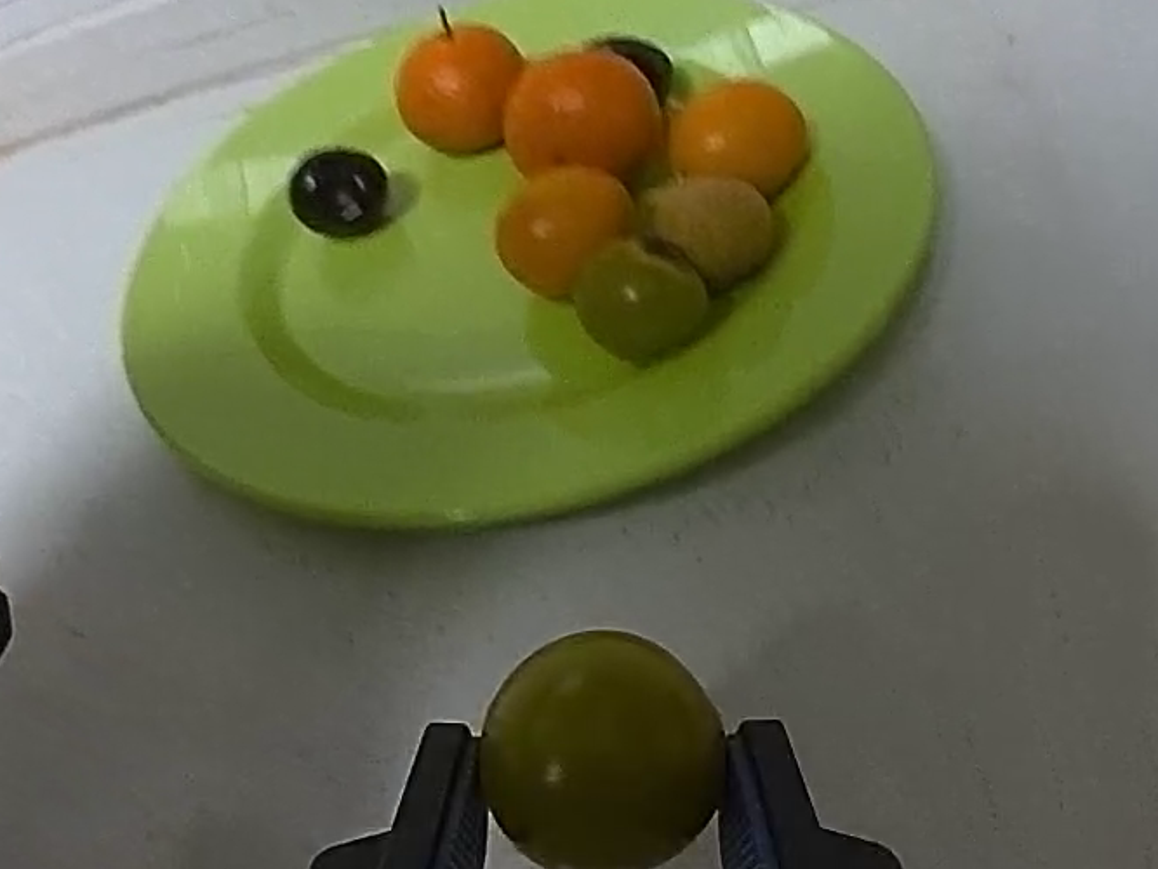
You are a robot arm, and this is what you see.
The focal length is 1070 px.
[INFO] the green fruit at (600, 748)_width: 27 mm.
[INFO] the green fruit at (600, 748) → the plate at (378, 379) length: 161 mm.
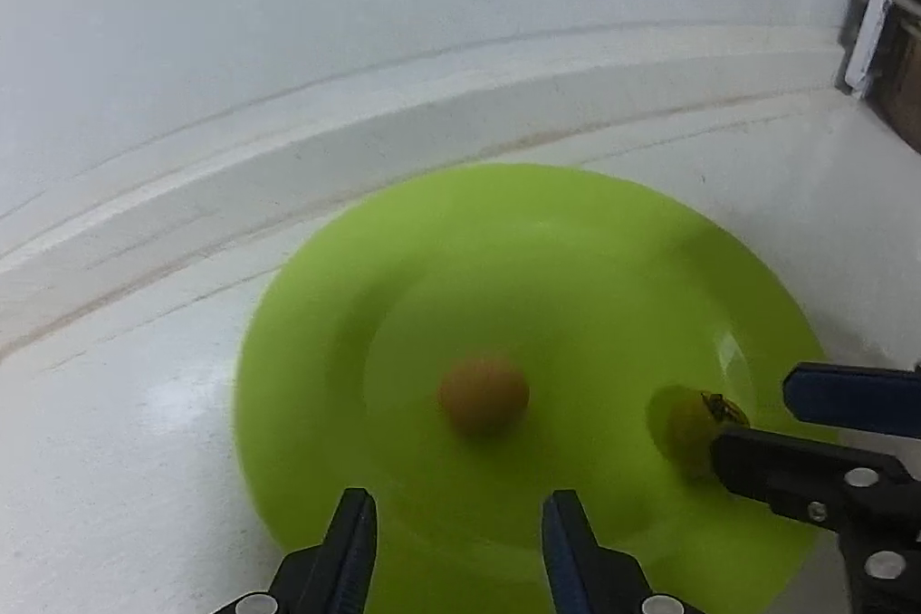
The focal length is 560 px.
[INFO] the brown fruit at (483, 392)_width: 28 mm.
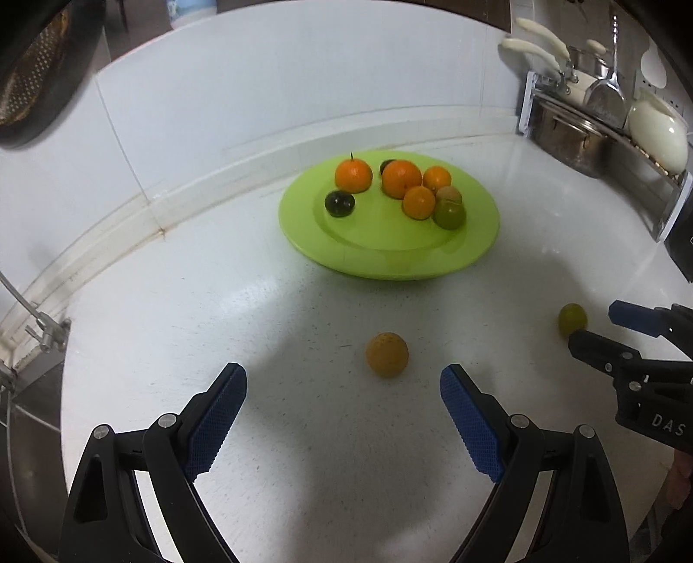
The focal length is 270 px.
[INFO] the speckled yellow-brown fruit at (386, 352)_width: 26 mm.
